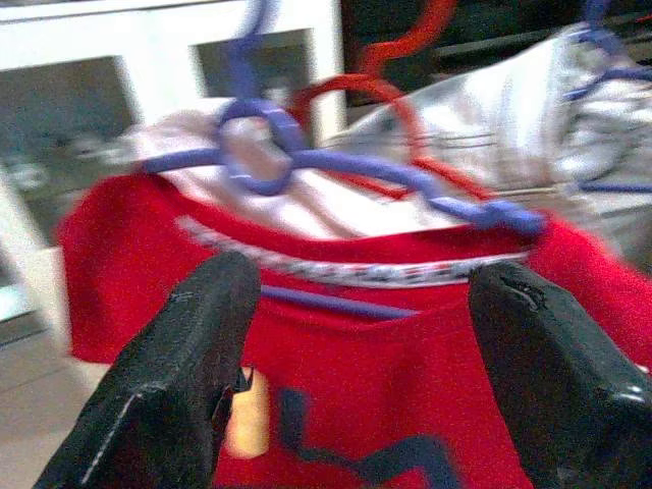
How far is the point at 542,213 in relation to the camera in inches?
6.18

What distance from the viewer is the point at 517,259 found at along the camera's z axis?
0.157m

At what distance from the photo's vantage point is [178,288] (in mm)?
79

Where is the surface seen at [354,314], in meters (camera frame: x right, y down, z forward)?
(0.011, 0.032, 0.189)

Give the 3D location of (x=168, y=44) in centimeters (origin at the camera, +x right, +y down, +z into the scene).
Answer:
(-26.2, -32.5, 67.1)

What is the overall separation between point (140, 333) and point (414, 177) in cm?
12.8

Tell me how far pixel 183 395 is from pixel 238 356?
0.029 m

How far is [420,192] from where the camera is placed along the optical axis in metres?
0.172

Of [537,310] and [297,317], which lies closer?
[537,310]

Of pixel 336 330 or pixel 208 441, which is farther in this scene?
pixel 336 330

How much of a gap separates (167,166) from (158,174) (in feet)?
0.043

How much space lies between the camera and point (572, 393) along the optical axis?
0.063 meters

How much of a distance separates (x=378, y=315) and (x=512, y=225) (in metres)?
0.067

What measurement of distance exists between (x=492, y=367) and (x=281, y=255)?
12.4 centimetres

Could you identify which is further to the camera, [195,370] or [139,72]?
[139,72]

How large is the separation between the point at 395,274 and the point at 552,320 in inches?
4.31

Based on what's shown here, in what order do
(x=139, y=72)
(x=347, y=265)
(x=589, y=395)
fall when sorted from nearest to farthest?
(x=589, y=395)
(x=347, y=265)
(x=139, y=72)

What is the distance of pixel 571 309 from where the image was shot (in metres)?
0.072

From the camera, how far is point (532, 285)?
8.0 centimetres

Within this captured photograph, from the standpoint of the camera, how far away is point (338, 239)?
189 millimetres

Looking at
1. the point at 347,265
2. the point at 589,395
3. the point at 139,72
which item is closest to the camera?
the point at 589,395

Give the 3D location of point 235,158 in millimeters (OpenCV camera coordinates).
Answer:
(-47, -43, 208)

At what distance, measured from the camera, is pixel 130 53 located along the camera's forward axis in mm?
655
